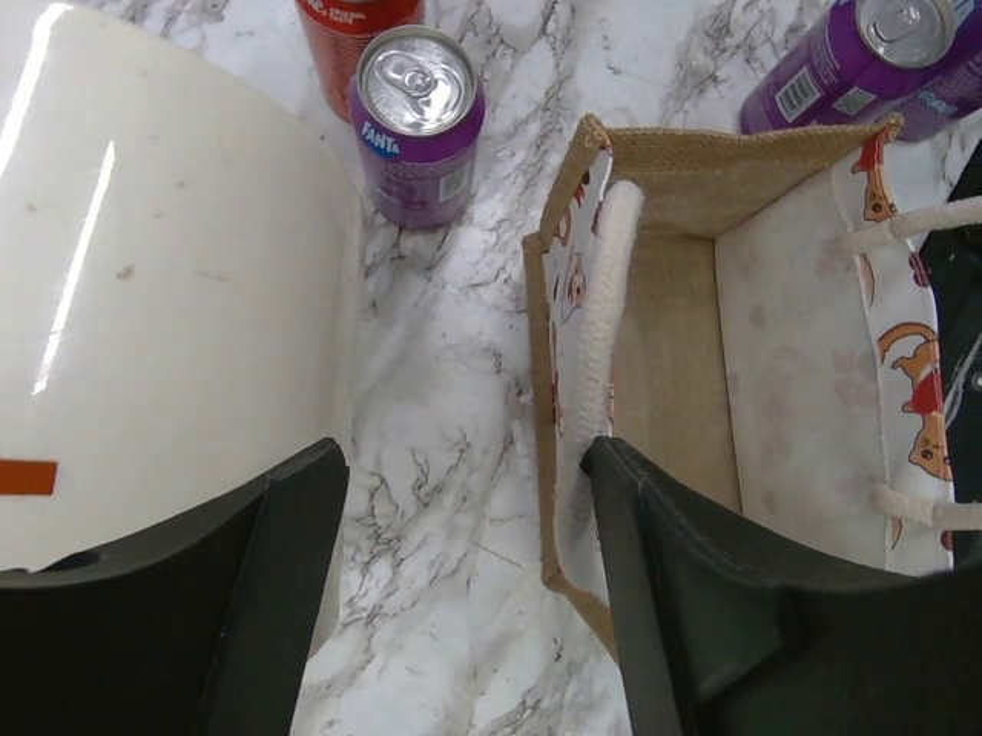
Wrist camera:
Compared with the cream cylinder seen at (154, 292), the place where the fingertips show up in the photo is lower.
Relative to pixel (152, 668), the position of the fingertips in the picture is higher.
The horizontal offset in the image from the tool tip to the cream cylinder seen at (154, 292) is 73 mm left.
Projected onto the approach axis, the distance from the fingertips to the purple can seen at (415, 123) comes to 179 mm.
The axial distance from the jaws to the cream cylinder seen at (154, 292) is 24 mm.
